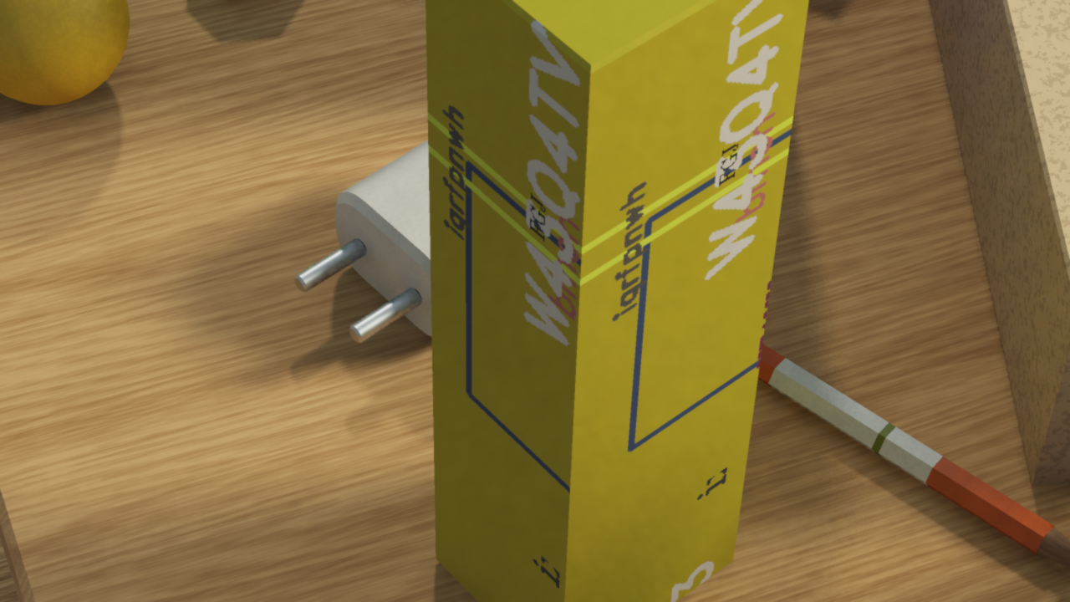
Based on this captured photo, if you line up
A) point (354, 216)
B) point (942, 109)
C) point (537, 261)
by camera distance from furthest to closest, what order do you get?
point (942, 109), point (354, 216), point (537, 261)

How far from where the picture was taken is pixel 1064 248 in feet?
1.671

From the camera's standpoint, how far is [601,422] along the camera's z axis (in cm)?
44.8

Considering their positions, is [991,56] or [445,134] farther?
[991,56]

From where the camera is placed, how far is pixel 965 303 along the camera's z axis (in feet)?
1.880

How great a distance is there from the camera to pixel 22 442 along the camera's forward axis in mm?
542

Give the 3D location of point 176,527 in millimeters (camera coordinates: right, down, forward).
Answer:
(-74, 47, 529)

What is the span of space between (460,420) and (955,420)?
128 millimetres

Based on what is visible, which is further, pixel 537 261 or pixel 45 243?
pixel 45 243

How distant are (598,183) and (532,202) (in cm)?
1.8

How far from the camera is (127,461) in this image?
0.540 m

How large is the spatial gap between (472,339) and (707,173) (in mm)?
61

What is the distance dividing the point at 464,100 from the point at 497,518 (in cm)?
10.5

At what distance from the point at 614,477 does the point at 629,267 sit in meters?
0.058

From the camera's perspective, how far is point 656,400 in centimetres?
45.7

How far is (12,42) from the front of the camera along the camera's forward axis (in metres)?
0.581

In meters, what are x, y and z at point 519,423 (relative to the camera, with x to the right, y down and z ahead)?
(-0.003, 0.022, 0.458)

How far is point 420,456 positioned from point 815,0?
6.80 inches

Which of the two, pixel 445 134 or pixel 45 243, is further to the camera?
pixel 45 243

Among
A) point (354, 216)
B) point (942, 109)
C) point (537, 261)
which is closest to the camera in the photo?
point (537, 261)

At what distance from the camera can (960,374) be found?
559 millimetres

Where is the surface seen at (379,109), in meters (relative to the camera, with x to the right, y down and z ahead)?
(-0.037, -0.046, 0.610)

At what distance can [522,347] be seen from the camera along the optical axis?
442mm
